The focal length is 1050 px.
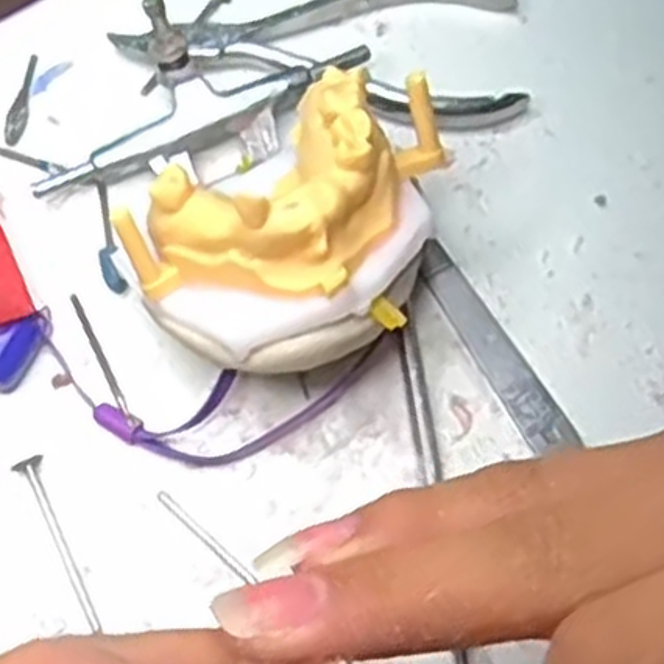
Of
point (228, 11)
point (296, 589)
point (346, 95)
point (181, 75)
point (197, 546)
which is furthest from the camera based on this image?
point (228, 11)

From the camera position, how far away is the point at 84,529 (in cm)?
26.1

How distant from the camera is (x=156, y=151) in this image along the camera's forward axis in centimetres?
28.9

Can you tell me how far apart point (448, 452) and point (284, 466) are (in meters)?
0.042

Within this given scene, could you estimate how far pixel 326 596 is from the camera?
15.7 cm

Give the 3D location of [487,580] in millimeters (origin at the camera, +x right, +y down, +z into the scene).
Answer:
(22, 36, 158)

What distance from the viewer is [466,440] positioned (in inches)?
10.91

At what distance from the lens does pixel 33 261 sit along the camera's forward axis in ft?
0.937

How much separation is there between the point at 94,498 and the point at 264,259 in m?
0.079

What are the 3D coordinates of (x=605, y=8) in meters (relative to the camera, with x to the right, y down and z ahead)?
(0.088, -0.104, 0.338)

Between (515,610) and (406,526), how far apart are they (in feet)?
0.072

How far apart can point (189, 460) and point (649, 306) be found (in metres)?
0.133

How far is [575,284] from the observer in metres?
0.298

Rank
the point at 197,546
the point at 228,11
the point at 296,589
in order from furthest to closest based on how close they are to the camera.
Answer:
the point at 228,11, the point at 197,546, the point at 296,589

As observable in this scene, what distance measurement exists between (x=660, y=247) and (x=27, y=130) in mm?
186

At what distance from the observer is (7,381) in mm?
267

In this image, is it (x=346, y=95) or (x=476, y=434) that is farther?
(x=476, y=434)

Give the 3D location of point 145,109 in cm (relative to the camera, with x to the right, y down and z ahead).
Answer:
(-5.6, -6.6, 30.9)

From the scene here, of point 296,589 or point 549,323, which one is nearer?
point 296,589

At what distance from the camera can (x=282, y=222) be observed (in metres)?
0.225

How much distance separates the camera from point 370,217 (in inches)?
9.57

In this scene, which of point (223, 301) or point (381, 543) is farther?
point (223, 301)

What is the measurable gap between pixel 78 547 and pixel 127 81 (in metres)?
0.139
